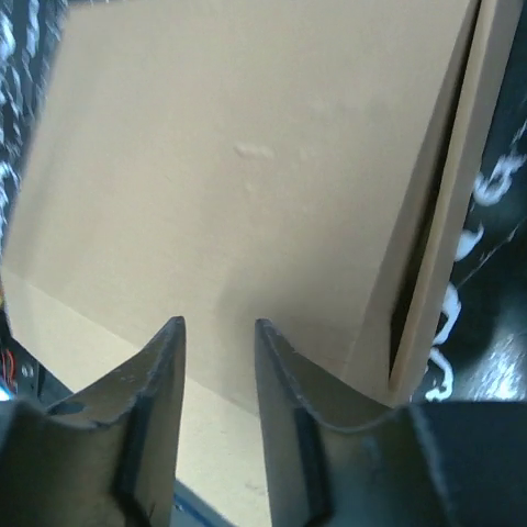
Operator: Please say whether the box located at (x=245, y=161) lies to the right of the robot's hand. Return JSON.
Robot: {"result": true}
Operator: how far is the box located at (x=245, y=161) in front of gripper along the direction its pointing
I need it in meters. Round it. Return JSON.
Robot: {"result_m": 0.07}
